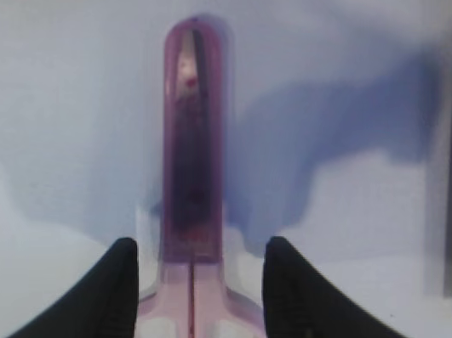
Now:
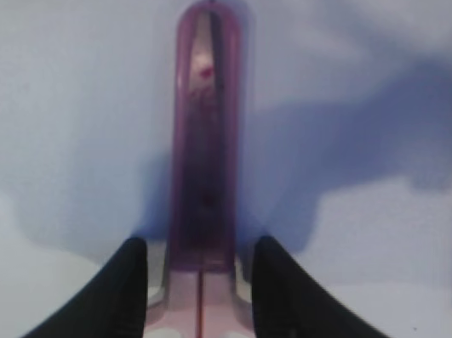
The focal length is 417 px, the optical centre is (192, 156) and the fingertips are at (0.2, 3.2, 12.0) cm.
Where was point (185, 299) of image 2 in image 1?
[177, 289]
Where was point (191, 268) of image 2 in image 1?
[182, 260]
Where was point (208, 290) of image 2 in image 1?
[199, 281]
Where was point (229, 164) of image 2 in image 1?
[215, 162]
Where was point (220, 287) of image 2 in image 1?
[209, 277]
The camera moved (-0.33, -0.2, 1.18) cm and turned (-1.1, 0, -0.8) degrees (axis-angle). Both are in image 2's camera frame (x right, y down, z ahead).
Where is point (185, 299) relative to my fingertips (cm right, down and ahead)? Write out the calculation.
In image 1: (177, 289)
Lens distortion: small
Without the rotation = (177, 289) rotated by (1.1, 0, 0.8) degrees = (175, 280)
Disparity in y = 280 − 299 = -19 px
Pixels from centre = 280 − 156 = 124 px
Depth = (focal length × move down − pixels from centre × move ahead) ÷ disparity = (417 × (-0.2) − 124 × 1.18) ÷ (-19) = (-83.4 − 146.32) ÷ (-19) = -229.72 ÷ (-19) = 12.1 cm
Right of the camera = (x − centre x) × depth ÷ focal length = (185 − 192) × 12.1 ÷ 417 = -0.2 cm
Down from the camera = (y − centre y) × depth ÷ focal length = (299 − 156) × 12.1 ÷ 417 = 4.1 cm
Offset = (right, down, depth) − fingertips = (-0.2, 4.1, 12.1) − (0.2, 3.2, 12.0) = (-0.4, 0.9, 0.1) cm
Between the fingers? yes
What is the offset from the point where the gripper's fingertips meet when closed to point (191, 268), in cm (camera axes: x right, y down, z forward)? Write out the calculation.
In image 1: (182, 260)
Lens distortion: small
Without the rotation = (182, 260) rotated by (1.1, 0, 0.8) degrees = (181, 251)
Disparity in y = 251 − 268 = -17 px
Pixels from centre = 251 − 156 = 95 px
Depth = (focal length × move down − pixels from centre × move ahead) ÷ disparity = (417 × (-0.2) − 95 × 1.18) ÷ (-17) = (-83.4 − 112.1) ÷ (-17) = -195.5 ÷ (-17) = 11.5 cm
Right of the camera = (x − centre x) × depth ÷ focal length = (191 − 192) × 11.5 ÷ 417 = 0.0 cm
Down from the camera = (y − centre y) × depth ÷ focal length = (268 − 156) × 11.5 ÷ 417 = 3.1 cm
Offset = (right, down, depth) − fingertips = (0.0, 3.1, 11.5) − (0.2, 3.2, 12.0) = (-0.2, -0.1, -0.5) cm
Between the fingers? yes
